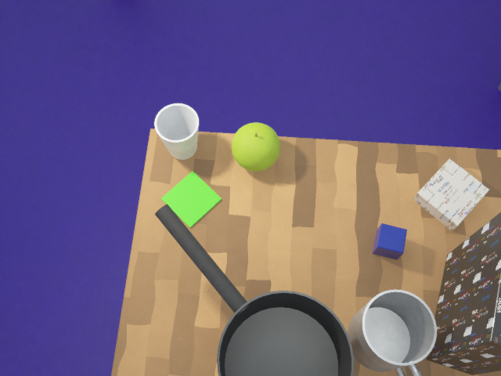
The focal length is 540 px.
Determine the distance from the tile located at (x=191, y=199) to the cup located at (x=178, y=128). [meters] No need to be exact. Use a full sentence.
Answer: The tile located at (x=191, y=199) and the cup located at (x=178, y=128) sit about 0.12 m from each other.
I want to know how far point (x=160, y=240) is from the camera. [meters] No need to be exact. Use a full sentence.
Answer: By my estimate, point (x=160, y=240) is 0.82 m from the camera.
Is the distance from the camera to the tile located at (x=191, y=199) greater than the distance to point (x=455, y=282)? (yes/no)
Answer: Yes
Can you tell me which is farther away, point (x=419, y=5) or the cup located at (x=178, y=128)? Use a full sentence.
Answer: Comparing the cup located at (x=178, y=128) and point (x=419, y=5), the more distant object is point (x=419, y=5).
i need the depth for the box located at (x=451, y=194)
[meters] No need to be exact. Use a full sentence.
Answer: The camera is separated from the box located at (x=451, y=194) by 0.82 m.
